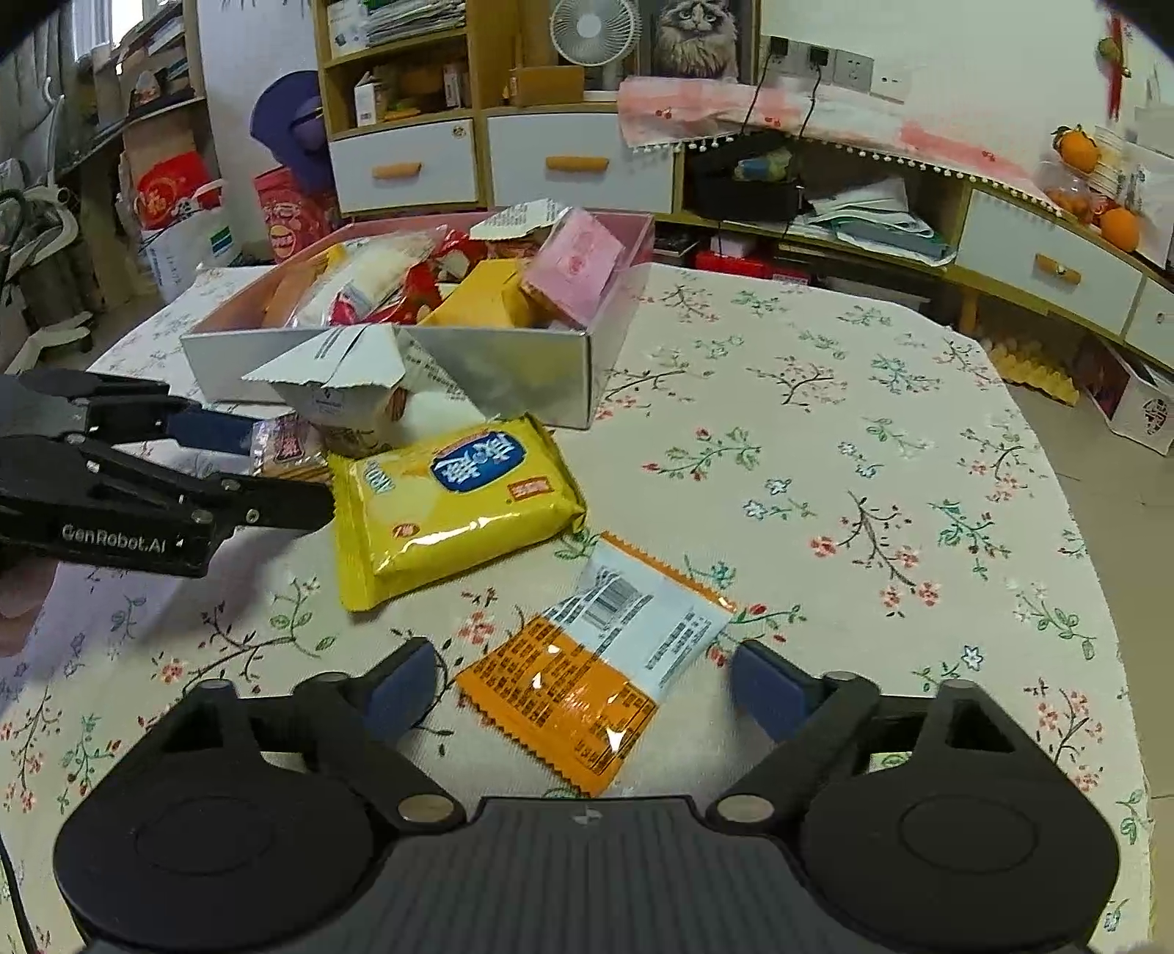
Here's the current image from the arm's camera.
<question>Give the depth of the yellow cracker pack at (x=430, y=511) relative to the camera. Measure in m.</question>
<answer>0.168 meters, roughly.</answer>
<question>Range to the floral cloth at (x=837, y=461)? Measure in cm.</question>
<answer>Its depth is about 21.8 centimeters.</answer>
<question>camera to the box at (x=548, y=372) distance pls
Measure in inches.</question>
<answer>I'd say 8.4 inches.</answer>
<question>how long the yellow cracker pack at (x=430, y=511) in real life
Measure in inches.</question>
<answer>3.3 inches or so.</answer>
